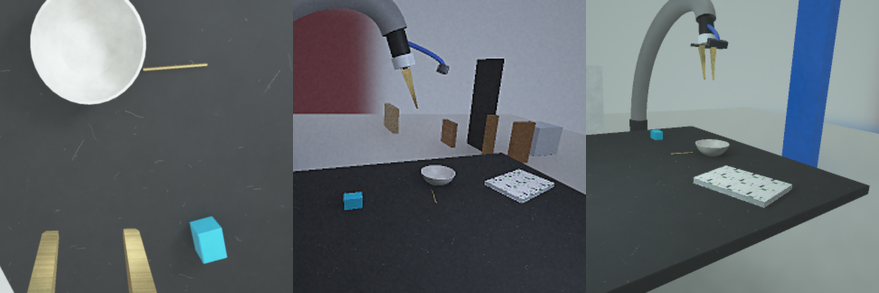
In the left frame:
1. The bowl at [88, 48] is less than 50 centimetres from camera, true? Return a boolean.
True
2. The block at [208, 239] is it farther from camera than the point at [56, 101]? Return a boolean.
True
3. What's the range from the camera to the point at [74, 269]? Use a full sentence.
The point at [74, 269] lies at roughly 43.0 centimetres from the camera.
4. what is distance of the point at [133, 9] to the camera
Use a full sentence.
In this image, the depth of the point at [133, 9] is roughly 31.3 centimetres.
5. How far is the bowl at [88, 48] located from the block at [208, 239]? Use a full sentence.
The 3D distance between the bowl at [88, 48] and the block at [208, 239] comes to 29.4 centimetres.
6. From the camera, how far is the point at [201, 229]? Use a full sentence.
From the lens, the point at [201, 229] is about 42.1 centimetres away.
